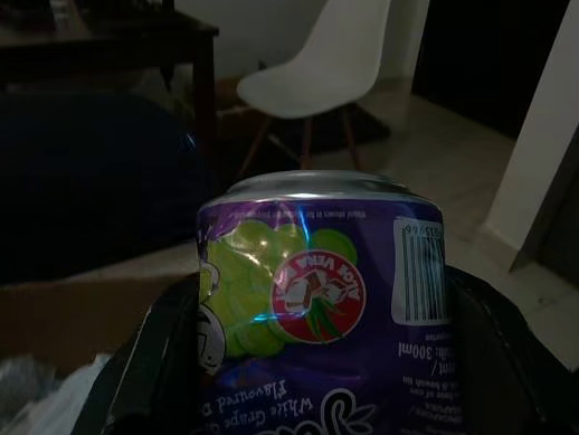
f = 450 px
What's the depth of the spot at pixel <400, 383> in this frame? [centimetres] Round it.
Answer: 8 centimetres
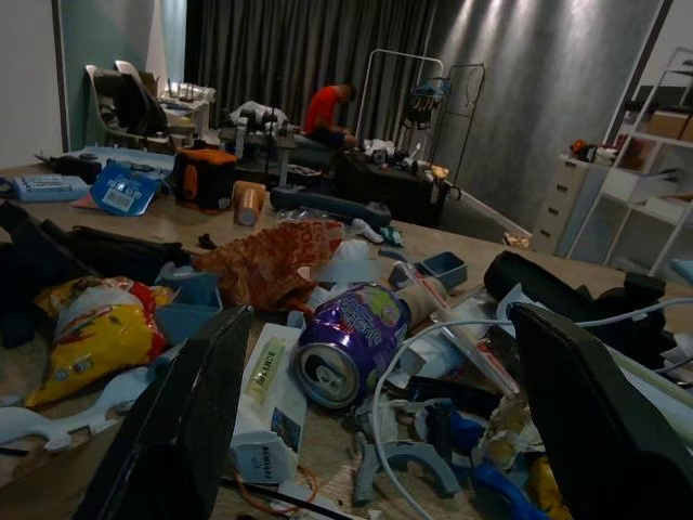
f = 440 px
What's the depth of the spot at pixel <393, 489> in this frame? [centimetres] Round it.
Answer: 27 centimetres
